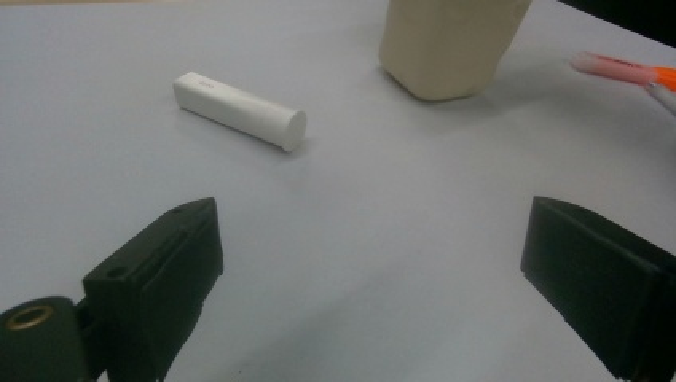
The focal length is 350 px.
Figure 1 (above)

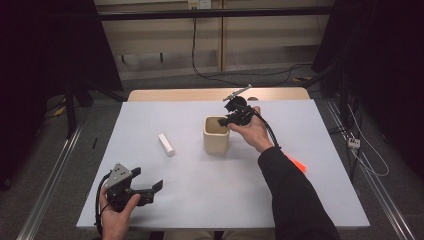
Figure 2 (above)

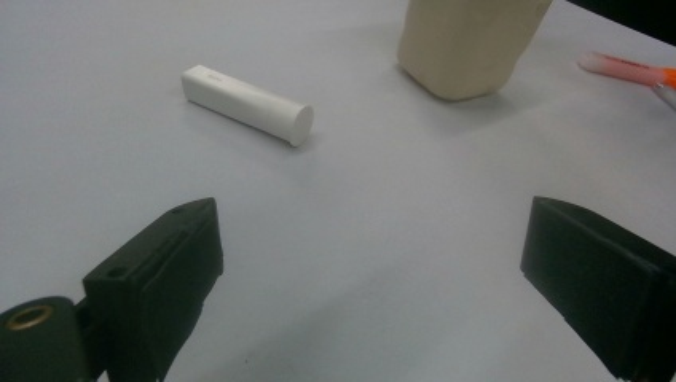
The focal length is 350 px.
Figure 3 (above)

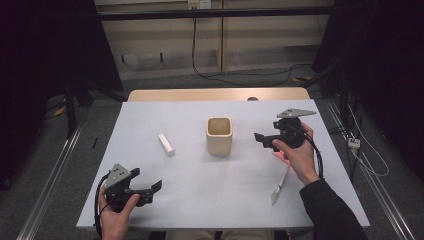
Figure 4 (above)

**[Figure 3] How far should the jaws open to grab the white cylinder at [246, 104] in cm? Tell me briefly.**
Around 2.5 cm, I'd say.

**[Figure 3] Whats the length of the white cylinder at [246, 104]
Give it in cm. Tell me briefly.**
Best guess, 8.9 cm.

